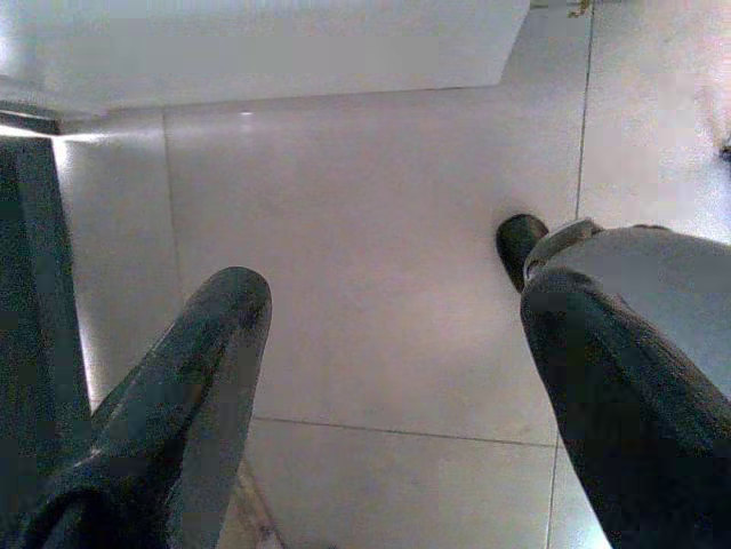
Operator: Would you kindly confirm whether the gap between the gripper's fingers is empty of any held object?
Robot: Yes, it's empty.
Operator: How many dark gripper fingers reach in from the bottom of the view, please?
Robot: There are two dark gripper fingers.
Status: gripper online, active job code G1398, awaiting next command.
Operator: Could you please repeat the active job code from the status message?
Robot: The active job code is G1398.
Operator: Estimate how far from the lens the floor at pixel (366,229) is. Give it in mm. A rough figure will do.
Robot: 626 mm
Operator: Relative to the camera, is the spot at pixel (434,114) nearer than the spot at pixel (298,487)?
Robot: yes
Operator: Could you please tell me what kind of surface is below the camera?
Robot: A pale tiled floor
